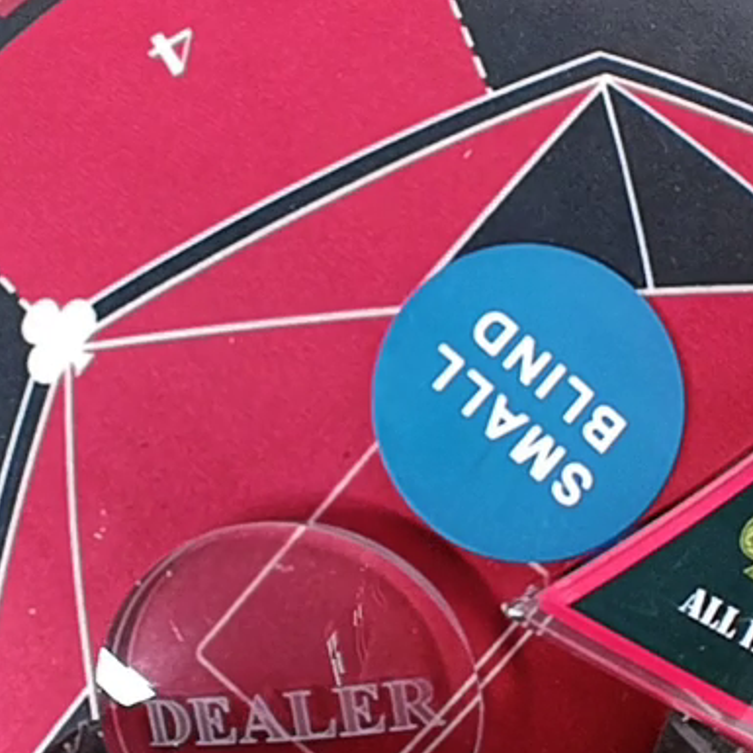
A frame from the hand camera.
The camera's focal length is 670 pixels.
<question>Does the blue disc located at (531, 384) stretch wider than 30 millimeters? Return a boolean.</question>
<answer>True</answer>
